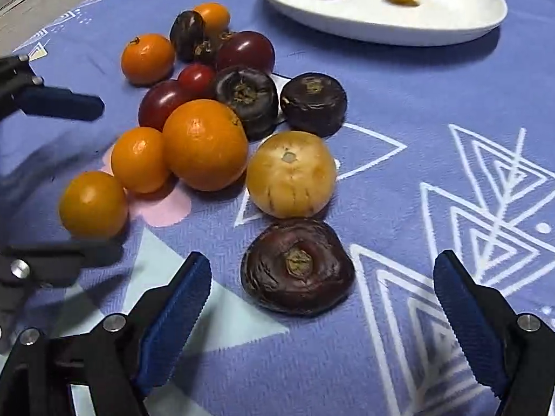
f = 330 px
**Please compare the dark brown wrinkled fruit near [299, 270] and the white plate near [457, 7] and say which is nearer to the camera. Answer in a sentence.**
Weighing the dark brown wrinkled fruit near [299, 270] against the white plate near [457, 7] for camera distance, the nearer is the dark brown wrinkled fruit.

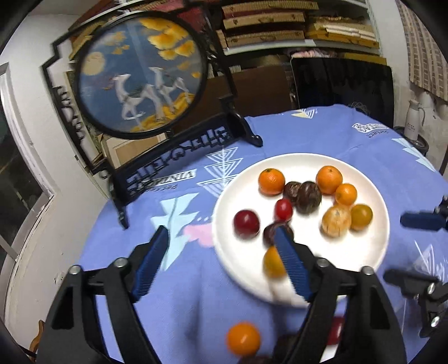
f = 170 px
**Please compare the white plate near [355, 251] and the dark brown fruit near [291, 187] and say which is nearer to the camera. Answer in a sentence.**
Weighing the white plate near [355, 251] against the dark brown fruit near [291, 187] for camera distance, the nearer is the white plate.

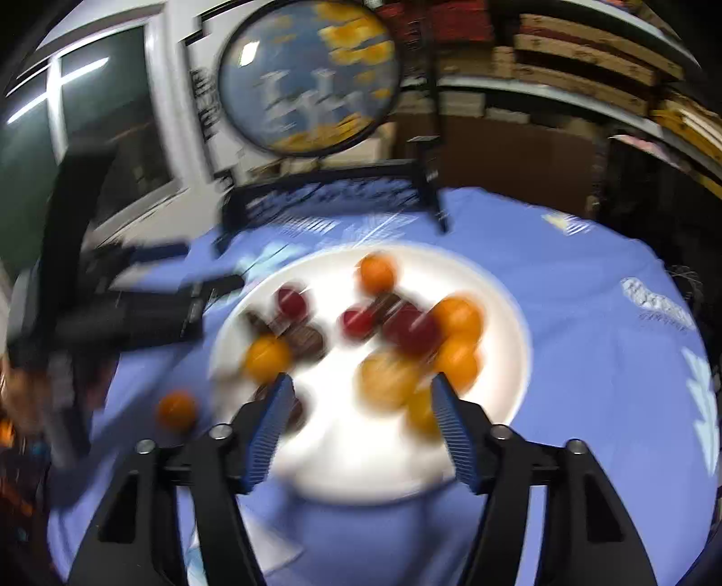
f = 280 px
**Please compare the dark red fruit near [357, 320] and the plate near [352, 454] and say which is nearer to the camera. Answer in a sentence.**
Weighing the dark red fruit near [357, 320] against the plate near [352, 454] for camera distance, the nearer is the plate.

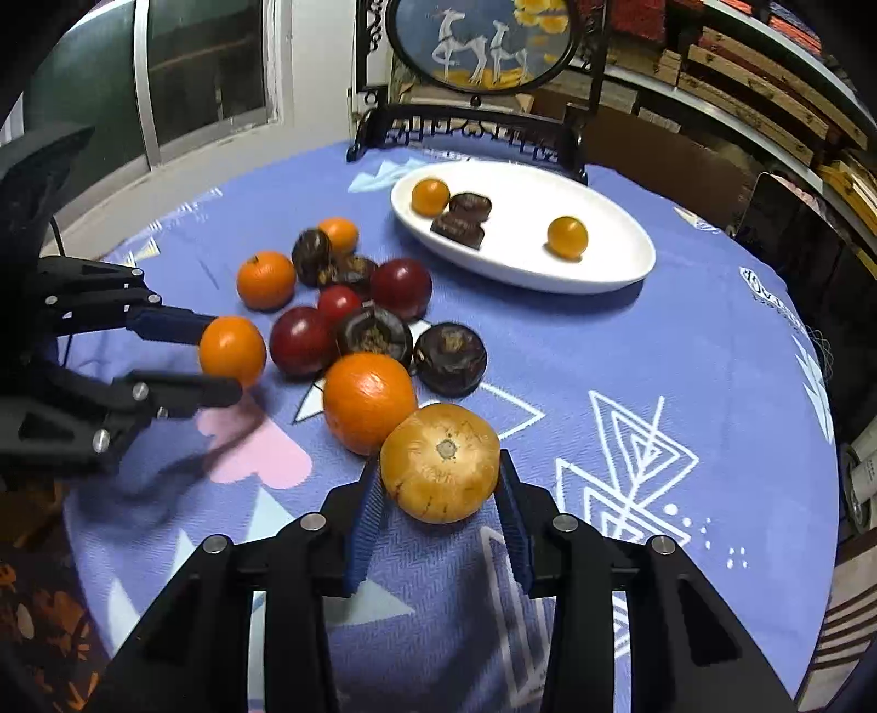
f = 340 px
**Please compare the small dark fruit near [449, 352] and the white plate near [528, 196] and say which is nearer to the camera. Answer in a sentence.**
Weighing the small dark fruit near [449, 352] against the white plate near [528, 196] for camera distance, the nearer is the small dark fruit.

